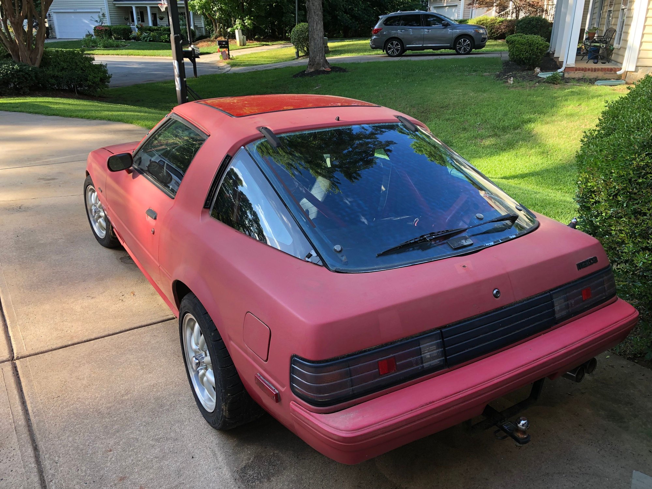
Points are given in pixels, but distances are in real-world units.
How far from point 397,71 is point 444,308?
608 inches

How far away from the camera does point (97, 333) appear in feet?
11.9

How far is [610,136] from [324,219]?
2.66 m

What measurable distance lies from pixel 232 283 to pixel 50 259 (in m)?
3.05

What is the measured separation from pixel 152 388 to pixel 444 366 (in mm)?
1832

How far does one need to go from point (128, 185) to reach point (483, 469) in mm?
2961

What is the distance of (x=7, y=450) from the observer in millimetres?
2607

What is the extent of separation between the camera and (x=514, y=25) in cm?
2569

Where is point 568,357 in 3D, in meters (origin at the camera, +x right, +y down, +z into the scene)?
(1.11, 0.52, 2.36)

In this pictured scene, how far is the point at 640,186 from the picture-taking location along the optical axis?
3.22 m

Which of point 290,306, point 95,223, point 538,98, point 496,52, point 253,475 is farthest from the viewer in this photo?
point 496,52

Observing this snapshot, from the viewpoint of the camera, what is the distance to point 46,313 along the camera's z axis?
3.81 metres

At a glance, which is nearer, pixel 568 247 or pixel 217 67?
pixel 568 247

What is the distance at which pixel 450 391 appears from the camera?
207cm

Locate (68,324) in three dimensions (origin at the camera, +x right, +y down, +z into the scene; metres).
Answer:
(-1.84, 0.57, 3.70)

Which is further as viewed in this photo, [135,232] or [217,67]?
[217,67]

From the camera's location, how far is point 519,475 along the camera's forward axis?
8.14ft

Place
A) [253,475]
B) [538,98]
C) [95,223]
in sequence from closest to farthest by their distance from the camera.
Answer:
[253,475], [95,223], [538,98]

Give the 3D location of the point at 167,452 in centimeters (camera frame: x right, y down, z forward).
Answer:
(-81, 105, 262)

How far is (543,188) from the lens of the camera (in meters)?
7.46

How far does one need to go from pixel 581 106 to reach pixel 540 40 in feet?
13.6

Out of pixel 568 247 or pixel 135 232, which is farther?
pixel 135 232

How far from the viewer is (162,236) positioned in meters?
3.13
